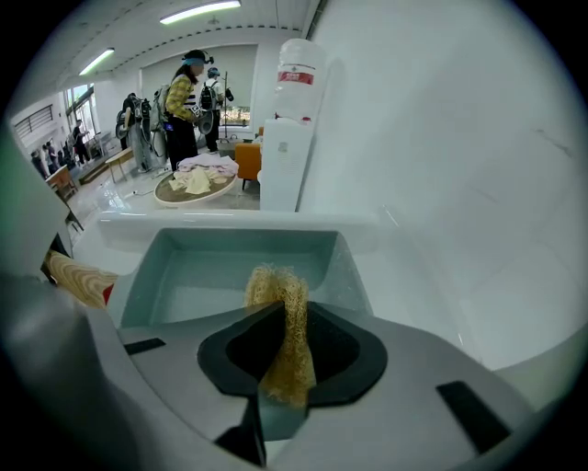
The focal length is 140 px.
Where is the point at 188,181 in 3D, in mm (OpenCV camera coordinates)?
(-668, -329, 724)

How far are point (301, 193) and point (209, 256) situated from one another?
37.49 inches

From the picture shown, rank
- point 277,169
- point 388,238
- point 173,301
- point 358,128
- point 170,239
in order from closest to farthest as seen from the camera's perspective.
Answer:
1. point 173,301
2. point 170,239
3. point 388,238
4. point 358,128
5. point 277,169

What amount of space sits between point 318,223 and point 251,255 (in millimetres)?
94

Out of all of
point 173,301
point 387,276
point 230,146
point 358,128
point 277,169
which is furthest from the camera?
point 230,146

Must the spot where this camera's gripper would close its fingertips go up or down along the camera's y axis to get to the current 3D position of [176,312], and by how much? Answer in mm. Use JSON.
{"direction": "down", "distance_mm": 23}

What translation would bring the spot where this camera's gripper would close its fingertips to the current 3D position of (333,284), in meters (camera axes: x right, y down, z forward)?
(0.048, 0.001, 0.034)

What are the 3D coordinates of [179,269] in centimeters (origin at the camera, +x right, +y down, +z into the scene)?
(-12.8, 4.0, 12.7)

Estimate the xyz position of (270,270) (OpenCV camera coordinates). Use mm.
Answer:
(-22, 34, 123)

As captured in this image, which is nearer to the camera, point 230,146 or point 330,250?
point 330,250

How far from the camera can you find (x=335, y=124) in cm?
46.8

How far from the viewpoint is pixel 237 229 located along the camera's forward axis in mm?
135

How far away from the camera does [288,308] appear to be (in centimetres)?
10.9

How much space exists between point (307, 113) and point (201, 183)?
770mm

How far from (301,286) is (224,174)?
0.994 metres

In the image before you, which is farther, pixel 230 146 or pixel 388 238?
pixel 230 146

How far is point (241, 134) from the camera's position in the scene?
8.629 ft

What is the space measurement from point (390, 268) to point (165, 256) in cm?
27.4

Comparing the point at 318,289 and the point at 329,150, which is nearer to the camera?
the point at 318,289

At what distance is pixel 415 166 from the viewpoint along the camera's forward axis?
0.536 feet

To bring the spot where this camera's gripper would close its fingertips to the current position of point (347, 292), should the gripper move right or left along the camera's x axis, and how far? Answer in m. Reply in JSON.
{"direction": "right", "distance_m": 0.058}

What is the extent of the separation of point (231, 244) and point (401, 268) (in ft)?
0.690

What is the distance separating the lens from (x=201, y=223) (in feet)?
0.536

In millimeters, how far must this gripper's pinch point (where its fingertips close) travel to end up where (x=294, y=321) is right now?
24

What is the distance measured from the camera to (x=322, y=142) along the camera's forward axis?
63.6cm

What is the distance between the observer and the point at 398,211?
200 millimetres

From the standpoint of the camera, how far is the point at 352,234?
187 mm
